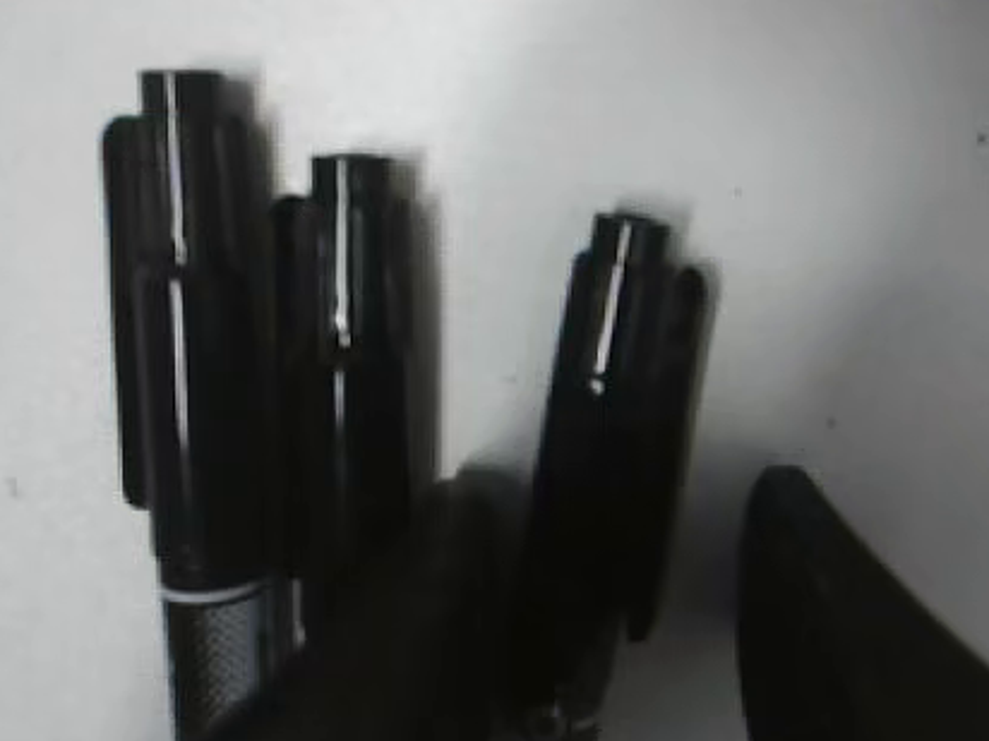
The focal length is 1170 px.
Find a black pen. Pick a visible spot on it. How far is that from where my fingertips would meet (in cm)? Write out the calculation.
Where the fingertips would meet: pixel (624, 575), depth ≈ 12.1 cm
Black pen: pixel (190, 353), depth ≈ 10.0 cm
Forward = object depth - fingertip depth = 10.0 - 12.1 = -2.1 cm
Right of the fingertips ≈ -3.6 cm
Down from the fingertips ≈ -2.3 cm
Straight-line distance = sqrt(forward^2 + right^2 + down^2) = sqrt((-2.1)^2 + (-3.6)^2 + (-2.3)^2) = 4.8 cm
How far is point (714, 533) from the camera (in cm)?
11.2
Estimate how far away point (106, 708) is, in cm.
11.4
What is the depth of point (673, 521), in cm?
11.1
